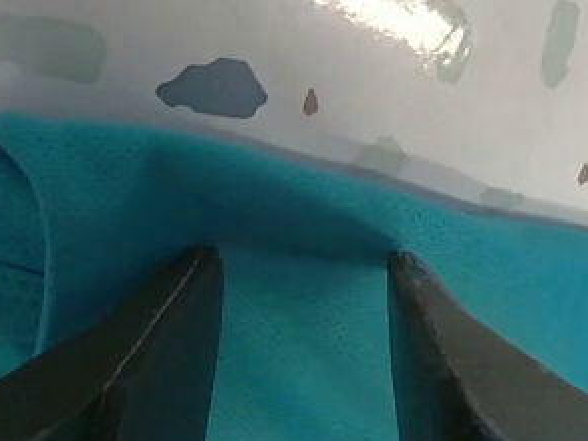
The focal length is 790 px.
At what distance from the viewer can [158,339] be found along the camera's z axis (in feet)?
0.328

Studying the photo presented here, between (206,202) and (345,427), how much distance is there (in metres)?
0.064

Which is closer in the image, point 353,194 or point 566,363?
point 353,194

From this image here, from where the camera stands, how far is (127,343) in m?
0.099

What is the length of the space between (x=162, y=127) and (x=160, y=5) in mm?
22

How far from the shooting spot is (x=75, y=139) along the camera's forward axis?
131 mm

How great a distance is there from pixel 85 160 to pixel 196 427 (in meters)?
0.047

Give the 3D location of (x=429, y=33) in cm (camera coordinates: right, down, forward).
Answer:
(2.7, -3.7, 15.1)

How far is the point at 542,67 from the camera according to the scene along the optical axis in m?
0.163

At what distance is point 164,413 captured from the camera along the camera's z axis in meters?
0.100

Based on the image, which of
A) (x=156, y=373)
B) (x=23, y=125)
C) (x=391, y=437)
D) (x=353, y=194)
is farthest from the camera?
(x=391, y=437)

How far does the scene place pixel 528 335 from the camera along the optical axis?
0.592 feet

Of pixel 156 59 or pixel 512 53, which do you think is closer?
pixel 156 59

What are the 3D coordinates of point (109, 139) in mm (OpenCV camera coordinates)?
(-31, -14, 134)

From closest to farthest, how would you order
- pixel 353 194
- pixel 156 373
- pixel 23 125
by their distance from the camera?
pixel 156 373 < pixel 23 125 < pixel 353 194

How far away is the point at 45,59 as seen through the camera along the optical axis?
130mm

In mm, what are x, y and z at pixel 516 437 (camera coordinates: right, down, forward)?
(18, 18, 65)

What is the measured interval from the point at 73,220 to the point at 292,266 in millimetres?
43

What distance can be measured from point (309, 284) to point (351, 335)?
16 millimetres

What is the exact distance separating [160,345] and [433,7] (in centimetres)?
8.7

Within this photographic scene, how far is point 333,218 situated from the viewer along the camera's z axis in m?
0.153

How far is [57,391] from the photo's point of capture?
0.279ft

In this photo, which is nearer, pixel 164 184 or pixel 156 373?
pixel 156 373
